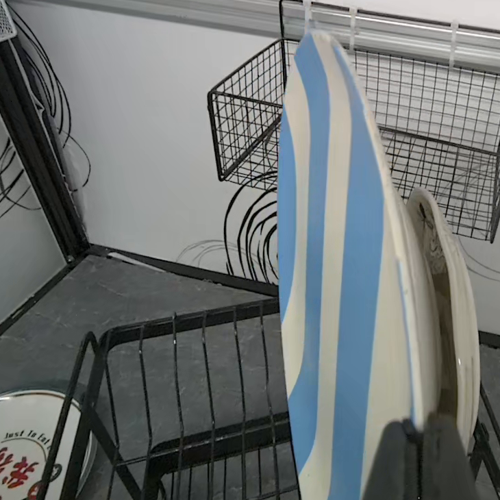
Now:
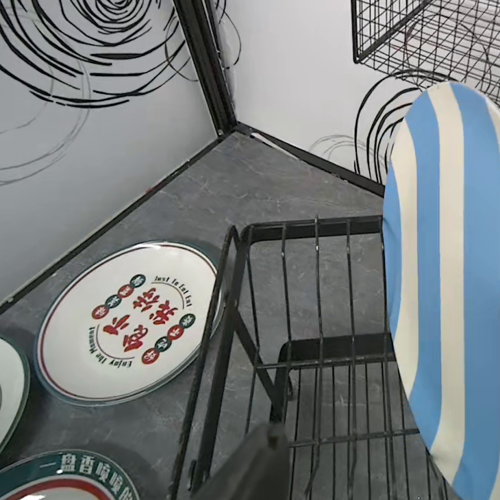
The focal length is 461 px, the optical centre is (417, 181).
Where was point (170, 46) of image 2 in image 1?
[6, 178]
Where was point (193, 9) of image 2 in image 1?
[32, 137]
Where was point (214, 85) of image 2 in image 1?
[60, 210]
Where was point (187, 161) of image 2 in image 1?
[32, 297]
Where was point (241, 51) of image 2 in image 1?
[90, 172]
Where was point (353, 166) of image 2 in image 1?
[226, 268]
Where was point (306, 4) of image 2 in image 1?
[161, 123]
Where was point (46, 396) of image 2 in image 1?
out of view
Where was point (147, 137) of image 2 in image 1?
out of view
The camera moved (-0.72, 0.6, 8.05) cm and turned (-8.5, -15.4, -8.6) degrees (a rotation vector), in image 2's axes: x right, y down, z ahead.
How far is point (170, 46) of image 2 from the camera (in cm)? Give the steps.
Match in image 1: (6, 178)
Lens distortion: small, but non-square pixels can throw off triangulation
Estimated depth: about 71.6 cm
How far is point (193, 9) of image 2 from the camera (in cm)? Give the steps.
Match in image 1: (32, 137)
Lens distortion: small, but non-square pixels can throw off triangulation
Estimated depth: about 70.5 cm
